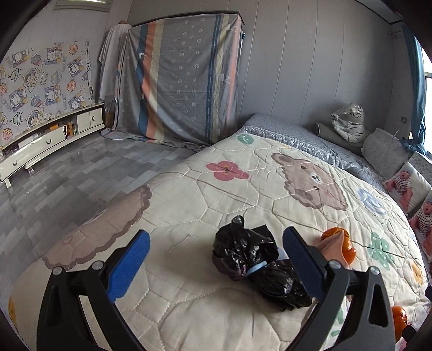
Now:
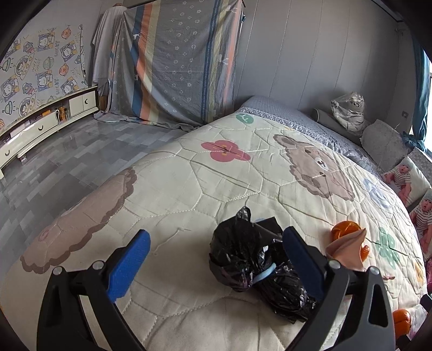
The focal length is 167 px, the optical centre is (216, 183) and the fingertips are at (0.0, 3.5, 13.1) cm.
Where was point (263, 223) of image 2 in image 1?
[256, 229]
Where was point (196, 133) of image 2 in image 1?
[202, 154]
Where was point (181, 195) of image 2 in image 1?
[190, 209]
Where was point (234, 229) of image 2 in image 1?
[230, 231]
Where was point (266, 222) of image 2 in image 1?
[258, 229]
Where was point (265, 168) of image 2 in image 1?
[262, 185]
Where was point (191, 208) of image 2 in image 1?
[198, 219]
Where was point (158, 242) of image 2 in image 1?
[171, 245]
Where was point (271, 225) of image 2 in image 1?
[262, 230]
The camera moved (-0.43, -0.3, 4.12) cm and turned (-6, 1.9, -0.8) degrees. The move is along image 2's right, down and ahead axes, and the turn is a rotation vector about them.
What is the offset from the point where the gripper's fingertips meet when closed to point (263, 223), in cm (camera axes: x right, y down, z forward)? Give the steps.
In image 1: (256, 229)
Lens distortion: small
Without the rotation = (256, 229) rotated by (6, -1.9, 0.8) degrees = (249, 211)
Shift in x = 249 - 263 = -14 px
Pixels from centre = 249 - 216 = 33 px
Depth = (focal length * move right - pixels from centre * move ahead) / shift = (167 * (-0.43) - 33 * 4.12) / (-14) = (-71.81 - 135.96) / (-14) = -207.77 / (-14) = 14.8 cm
Right of the camera ~ 4.4 cm
Down from the camera ~ 3.7 cm
From the fingertips = (right, down, depth) - fingertips = (4.4, 3.7, 14.8) - (0.0, 3.5, 13.1) = (4.4, 0.2, 1.7) cm
If I closed now, would that point be between the fingertips? no
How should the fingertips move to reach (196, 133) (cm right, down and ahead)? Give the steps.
In image 1: (202, 154)
Lens distortion: small
Without the rotation = (202, 154) rotated by (6, -1.9, 0.8) degrees = (197, 135)
Shift in y = 135 - 133 = 2 px, too small to triangulate
Depth by eye ~ 33.2 cm
Right of the camera ~ -4.0 cm
Down from the camera ~ -10.5 cm
From the fingertips = (right, down, depth) - fingertips = (-4.0, -10.5, 33.2) - (0.0, 3.5, 13.1) = (-4.0, -14.0, 20.1) cm
If I closed now, would that point be between the fingertips? no
